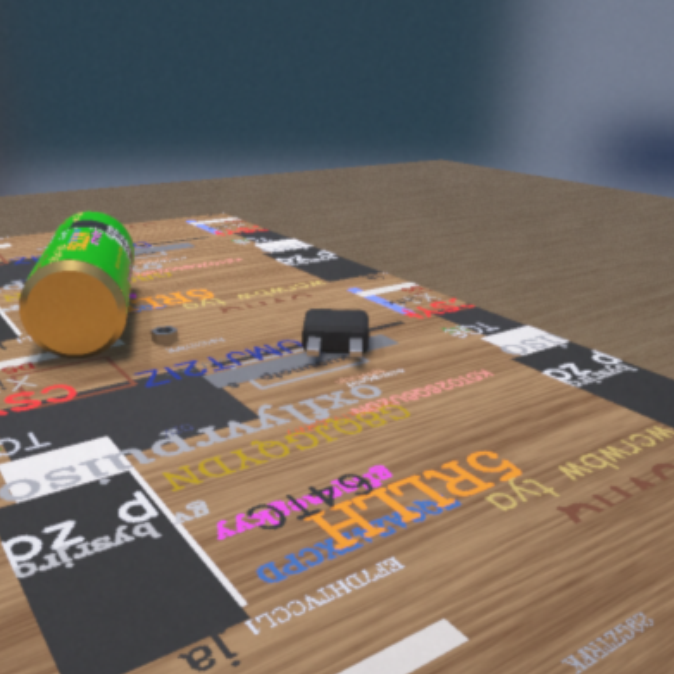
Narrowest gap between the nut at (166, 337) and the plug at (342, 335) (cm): 7.0
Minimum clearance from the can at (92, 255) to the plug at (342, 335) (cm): 9.2
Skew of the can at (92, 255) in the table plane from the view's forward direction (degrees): 13
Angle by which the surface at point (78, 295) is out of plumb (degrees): 0
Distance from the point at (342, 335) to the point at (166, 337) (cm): 9.7
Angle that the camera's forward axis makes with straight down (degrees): 69
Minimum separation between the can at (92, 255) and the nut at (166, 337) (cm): 1.5
